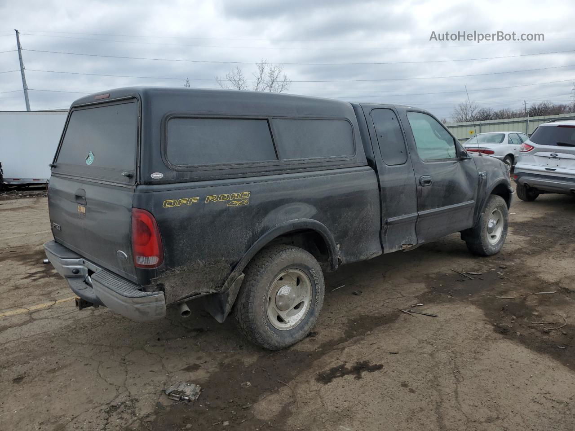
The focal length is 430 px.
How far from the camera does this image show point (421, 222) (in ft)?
15.5

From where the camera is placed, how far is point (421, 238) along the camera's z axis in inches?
189

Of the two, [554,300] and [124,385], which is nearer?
[124,385]

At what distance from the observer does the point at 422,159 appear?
4719 mm

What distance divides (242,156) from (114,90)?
3.70 ft

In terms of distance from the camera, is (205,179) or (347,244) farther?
(347,244)

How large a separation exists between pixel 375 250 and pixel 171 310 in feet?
7.21

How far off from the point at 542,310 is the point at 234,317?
305 cm

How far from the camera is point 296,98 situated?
12.5 ft

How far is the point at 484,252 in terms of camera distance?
5.81 meters

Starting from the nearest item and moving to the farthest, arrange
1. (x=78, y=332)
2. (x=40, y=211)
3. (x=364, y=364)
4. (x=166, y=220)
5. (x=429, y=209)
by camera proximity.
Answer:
(x=166, y=220), (x=364, y=364), (x=78, y=332), (x=429, y=209), (x=40, y=211)

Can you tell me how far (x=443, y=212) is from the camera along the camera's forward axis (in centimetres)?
496

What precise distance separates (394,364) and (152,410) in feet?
5.90

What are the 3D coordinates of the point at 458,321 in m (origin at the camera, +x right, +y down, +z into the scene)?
(1.61, 1.00, 4.03)

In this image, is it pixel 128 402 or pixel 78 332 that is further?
pixel 78 332

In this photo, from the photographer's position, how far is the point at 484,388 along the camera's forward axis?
297cm

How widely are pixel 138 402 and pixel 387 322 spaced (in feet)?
7.53

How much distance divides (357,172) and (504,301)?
2091 mm

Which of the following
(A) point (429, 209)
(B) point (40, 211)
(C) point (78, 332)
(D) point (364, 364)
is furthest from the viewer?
(B) point (40, 211)

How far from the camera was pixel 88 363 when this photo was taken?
3.47 meters

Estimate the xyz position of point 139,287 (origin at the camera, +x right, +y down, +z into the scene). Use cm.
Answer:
(-101, 49, 291)

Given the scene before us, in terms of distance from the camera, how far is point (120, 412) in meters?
2.84

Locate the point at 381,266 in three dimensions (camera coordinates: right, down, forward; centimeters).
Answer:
(125, 68, 571)
